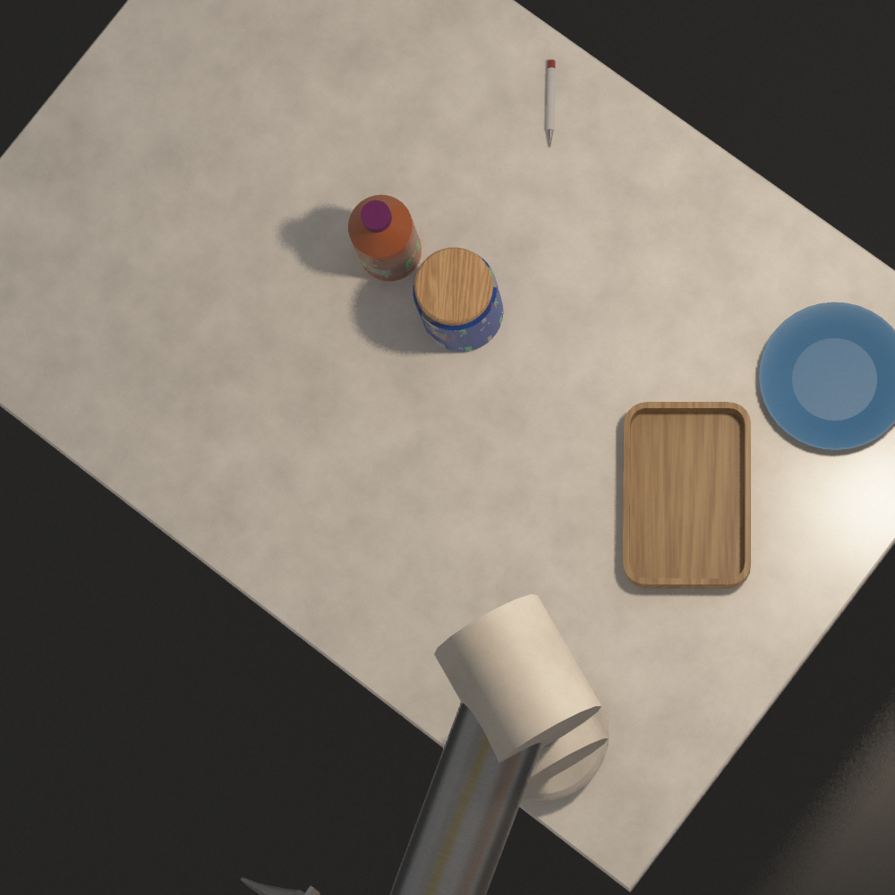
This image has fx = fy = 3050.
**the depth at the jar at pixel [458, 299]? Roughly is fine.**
3.0 meters

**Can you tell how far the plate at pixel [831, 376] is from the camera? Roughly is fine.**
3.1 meters

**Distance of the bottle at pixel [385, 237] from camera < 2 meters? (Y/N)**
N

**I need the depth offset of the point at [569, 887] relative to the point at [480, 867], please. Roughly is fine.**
1.3 meters

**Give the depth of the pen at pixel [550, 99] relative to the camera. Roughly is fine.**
3.2 meters

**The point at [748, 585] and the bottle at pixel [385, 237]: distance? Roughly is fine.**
0.5 meters

